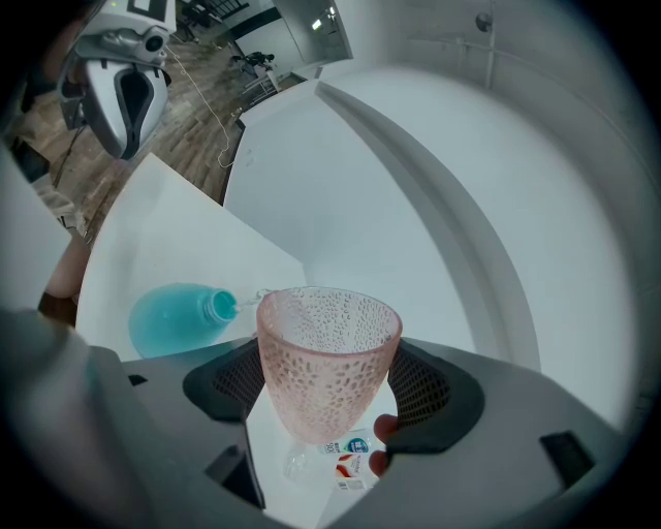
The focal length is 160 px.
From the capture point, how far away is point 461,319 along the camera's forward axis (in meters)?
0.45

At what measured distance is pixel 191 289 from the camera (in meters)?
0.10

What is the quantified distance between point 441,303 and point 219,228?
0.72m

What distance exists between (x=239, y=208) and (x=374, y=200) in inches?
40.36

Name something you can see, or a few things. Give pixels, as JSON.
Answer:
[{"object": "teal bottle-shaped container", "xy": [174, 319]}, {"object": "small clear labelled bottle", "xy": [350, 462]}, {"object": "pink dimpled cup", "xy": [327, 354]}]

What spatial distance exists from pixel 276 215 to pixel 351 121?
1099mm

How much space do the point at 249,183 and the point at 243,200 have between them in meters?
0.21

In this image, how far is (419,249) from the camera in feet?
1.94

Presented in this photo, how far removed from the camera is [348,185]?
2.726 ft

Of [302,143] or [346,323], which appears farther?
[302,143]

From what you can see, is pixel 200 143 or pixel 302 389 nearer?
pixel 302 389

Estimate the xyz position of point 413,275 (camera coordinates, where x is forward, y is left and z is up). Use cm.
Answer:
(56.6, -33.6, -5.3)

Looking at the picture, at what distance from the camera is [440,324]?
473 millimetres

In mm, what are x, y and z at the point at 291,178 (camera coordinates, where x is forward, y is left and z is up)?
(1024, 257, 596)

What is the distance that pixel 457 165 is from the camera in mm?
490

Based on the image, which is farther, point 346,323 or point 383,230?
point 383,230

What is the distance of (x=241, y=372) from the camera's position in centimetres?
5.9

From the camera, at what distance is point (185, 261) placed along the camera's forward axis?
193 millimetres
